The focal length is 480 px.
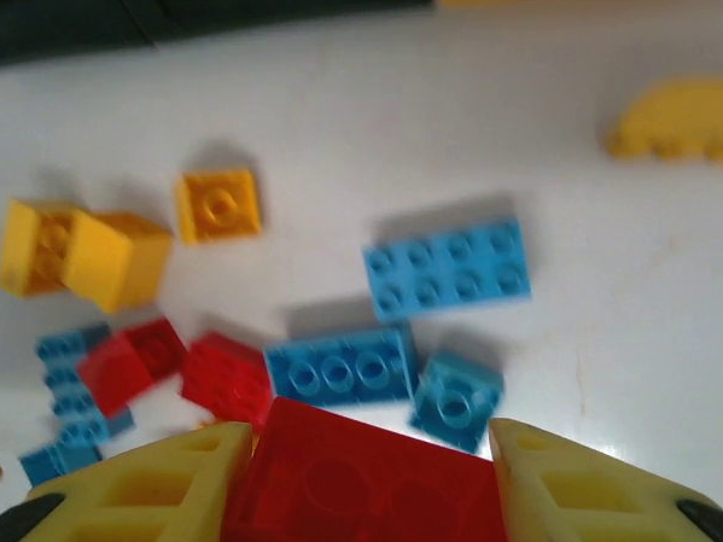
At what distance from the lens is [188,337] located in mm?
252

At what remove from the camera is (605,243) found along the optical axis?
0.19 metres

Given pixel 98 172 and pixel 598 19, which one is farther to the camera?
pixel 98 172

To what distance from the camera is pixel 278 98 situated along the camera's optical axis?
0.725ft

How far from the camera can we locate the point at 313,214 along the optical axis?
0.734 feet

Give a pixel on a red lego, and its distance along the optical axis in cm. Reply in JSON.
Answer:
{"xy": [339, 507], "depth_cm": 7.6}

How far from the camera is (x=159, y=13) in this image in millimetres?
186

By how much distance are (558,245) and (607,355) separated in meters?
0.05

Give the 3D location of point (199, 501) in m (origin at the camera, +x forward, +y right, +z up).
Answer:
(0.063, -0.022, -0.031)

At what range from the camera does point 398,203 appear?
211 mm

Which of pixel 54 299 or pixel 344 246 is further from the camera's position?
pixel 54 299

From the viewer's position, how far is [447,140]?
20.2 cm

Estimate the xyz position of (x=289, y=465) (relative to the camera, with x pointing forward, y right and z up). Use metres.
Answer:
(0.080, -0.012, -0.033)

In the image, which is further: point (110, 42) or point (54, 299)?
point (54, 299)

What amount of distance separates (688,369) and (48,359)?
0.31 m

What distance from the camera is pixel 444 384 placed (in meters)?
0.20

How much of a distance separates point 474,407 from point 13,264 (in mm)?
235

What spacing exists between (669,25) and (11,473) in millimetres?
430
